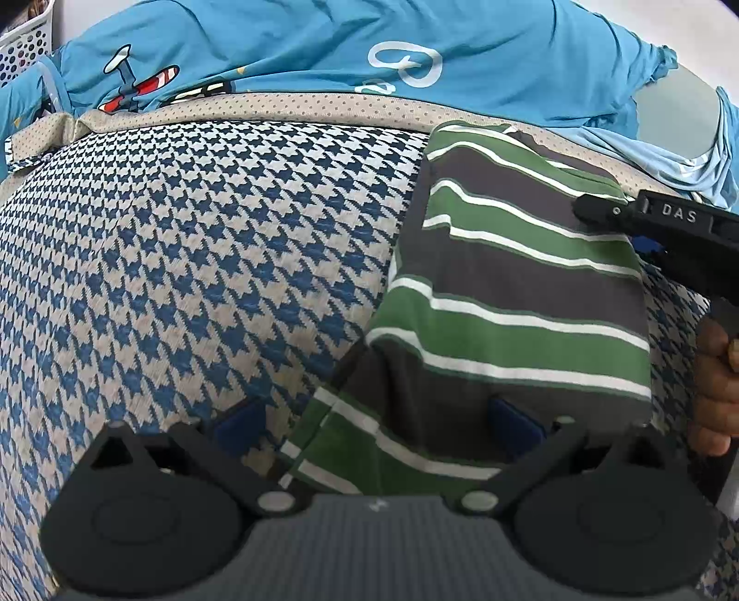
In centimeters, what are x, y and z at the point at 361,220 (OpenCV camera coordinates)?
(-1.0, -6.3, 21.5)

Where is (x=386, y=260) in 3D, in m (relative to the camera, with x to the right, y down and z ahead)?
(0.005, -0.034, 0.200)

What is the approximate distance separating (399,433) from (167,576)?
100 mm

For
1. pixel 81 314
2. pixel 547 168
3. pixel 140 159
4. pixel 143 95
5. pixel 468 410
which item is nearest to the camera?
pixel 468 410

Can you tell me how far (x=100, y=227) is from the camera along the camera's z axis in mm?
210

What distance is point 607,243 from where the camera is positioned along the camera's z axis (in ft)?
0.600

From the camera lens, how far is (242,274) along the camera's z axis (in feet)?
0.628

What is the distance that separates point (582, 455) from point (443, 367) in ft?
0.235

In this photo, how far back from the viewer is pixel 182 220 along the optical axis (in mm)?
214

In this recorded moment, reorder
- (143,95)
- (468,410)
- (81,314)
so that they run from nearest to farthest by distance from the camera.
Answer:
(468,410), (81,314), (143,95)

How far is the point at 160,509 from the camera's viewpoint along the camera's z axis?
51 millimetres

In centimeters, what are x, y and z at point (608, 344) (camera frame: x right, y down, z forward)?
(11.9, 1.3, 14.9)

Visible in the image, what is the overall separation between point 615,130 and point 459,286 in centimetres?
28.6

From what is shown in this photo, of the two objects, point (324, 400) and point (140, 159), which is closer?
point (324, 400)

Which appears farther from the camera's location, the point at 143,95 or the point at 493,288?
the point at 143,95

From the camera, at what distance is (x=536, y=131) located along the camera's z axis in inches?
10.50

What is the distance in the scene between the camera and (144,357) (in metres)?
0.159

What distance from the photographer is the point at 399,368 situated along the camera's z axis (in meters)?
0.130

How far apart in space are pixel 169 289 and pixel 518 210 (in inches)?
8.70

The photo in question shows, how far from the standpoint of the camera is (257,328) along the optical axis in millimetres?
175

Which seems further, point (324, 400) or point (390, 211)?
point (390, 211)

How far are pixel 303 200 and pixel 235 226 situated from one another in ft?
0.162

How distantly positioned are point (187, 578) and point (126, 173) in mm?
349
